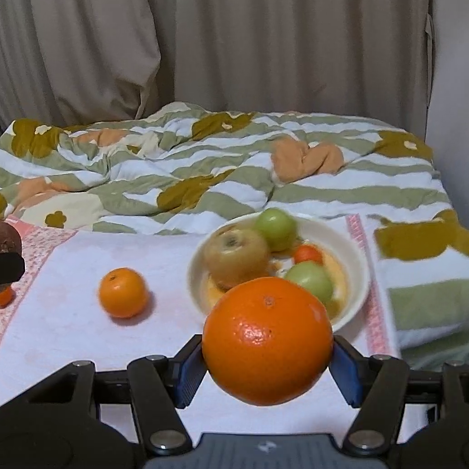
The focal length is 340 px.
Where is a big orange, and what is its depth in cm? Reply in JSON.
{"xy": [267, 335], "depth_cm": 11.5}
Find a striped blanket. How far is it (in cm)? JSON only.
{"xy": [182, 169], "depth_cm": 97.8}
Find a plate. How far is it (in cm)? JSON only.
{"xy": [335, 243], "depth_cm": 40.7}
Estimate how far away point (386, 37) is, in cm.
110.5
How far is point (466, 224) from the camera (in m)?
0.973
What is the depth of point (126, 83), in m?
1.217
